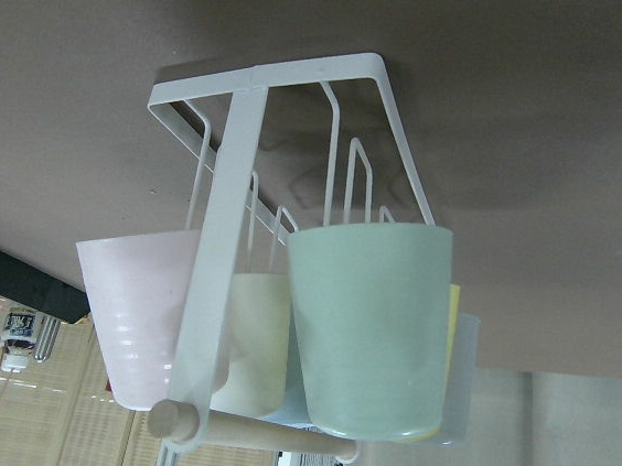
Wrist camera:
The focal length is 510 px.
[request] distance camera the spot at (x=128, y=89)
Options: 513 millimeters | 95 millimeters | 167 millimeters | 293 millimeters
[reply] 293 millimeters
[request] distance camera the spot at (x=42, y=139)
Options: 238 millimeters | 358 millimeters | 537 millimeters
[reply] 358 millimeters
[request] distance camera the spot at (x=604, y=99)
Options: 119 millimeters | 522 millimeters | 249 millimeters
[reply] 249 millimeters
[request] distance camera the spot at (x=70, y=226)
Options: 349 millimeters | 511 millimeters
[reply] 511 millimeters
[request] distance camera the spot at (x=71, y=148)
Options: 259 millimeters | 364 millimeters | 512 millimeters
[reply] 364 millimeters
